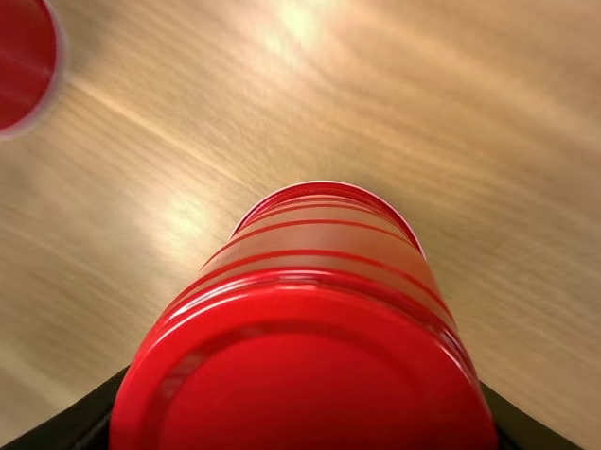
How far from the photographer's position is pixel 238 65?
200 mm

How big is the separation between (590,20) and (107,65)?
256mm

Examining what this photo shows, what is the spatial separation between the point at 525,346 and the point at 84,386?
245mm

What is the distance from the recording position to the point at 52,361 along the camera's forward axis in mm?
211

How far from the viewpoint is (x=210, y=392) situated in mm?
57

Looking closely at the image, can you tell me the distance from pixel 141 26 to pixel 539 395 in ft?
0.963

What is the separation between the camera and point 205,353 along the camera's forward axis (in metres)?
0.056

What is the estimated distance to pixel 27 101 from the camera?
0.203 meters

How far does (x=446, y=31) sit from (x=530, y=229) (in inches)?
4.38

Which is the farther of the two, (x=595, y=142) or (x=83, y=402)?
(x=595, y=142)

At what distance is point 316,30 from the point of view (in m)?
0.196

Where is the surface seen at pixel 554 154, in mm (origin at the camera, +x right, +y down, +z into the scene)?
(129, -36, 187)

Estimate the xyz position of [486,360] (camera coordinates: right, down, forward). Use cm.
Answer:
(9.7, 7.1, 19.1)

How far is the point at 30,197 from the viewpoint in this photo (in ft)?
0.694

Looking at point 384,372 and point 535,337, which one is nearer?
point 384,372

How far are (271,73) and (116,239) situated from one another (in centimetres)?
12.7

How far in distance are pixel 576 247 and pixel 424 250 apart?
7.6 centimetres

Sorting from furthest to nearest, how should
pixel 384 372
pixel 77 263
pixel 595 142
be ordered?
pixel 77 263
pixel 595 142
pixel 384 372

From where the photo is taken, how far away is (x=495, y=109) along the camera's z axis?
18.9cm

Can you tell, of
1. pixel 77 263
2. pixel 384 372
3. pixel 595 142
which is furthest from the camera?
pixel 77 263

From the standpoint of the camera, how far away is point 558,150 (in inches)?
7.36

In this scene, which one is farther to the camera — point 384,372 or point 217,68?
point 217,68

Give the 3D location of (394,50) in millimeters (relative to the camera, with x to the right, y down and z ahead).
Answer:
(49, -92, 193)
